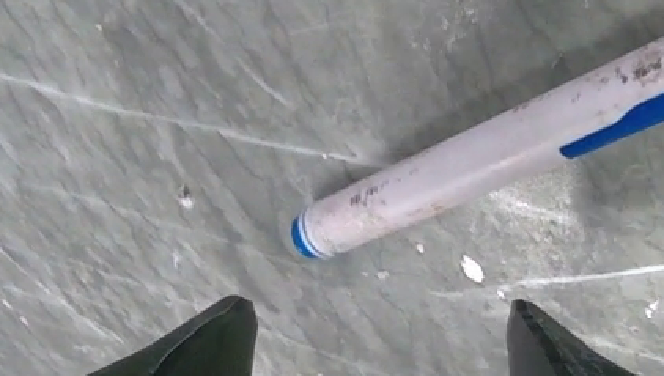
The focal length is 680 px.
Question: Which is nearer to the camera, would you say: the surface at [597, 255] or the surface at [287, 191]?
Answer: The surface at [597, 255]

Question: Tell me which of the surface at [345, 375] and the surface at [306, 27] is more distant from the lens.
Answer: The surface at [345, 375]

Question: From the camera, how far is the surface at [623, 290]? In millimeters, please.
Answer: 159 mm

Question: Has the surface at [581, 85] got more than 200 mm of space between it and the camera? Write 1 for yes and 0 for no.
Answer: 0

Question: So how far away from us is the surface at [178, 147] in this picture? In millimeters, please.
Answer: 210 mm

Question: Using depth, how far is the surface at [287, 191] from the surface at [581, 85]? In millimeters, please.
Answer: 92 mm

